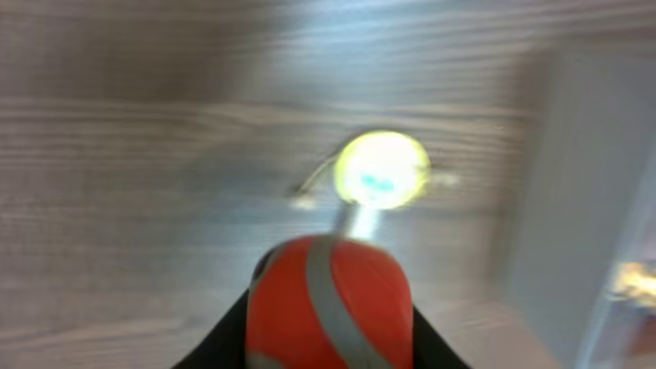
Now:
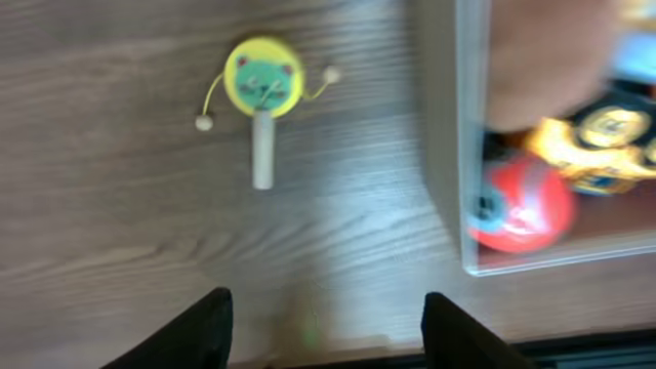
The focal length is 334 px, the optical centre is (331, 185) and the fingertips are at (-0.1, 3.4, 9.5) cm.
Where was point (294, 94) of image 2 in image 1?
[409, 191]
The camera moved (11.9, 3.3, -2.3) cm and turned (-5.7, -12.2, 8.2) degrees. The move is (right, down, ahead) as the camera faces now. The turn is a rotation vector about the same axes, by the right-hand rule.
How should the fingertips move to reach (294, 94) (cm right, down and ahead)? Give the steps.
In image 1: (409, 191)
Lens distortion: small
Without the rotation = (409, 191) rotated by (5.7, 12.2, -8.2) degrees = (487, 139)
Shift in x = 487 - 294 = 193 px
Pixels from centre = 487 - 331 = 156 px
Depth = (focal length * move right - pixels from centre * move ahead) / shift = (334 * 11.9 - 156 * (-2.3)) / 193 = (3974.6 - (-358.8)) / 193 = 4333.4 / 193 = 22.5 cm
Right of the camera = (x - centre x) * depth / focal length = (294 - 331) * 22.5 / 334 = -2.5 cm
Down from the camera = (y - centre y) * depth / focal length = (94 - 185) * 22.5 / 334 = -6.1 cm
From the fingertips = (right, down, depth) - fingertips = (-2.5, -6.1, 22.5) - (-0.1, 3.4, 9.5) = (-2.4, -9.5, 13.0) cm
Between the fingers? no
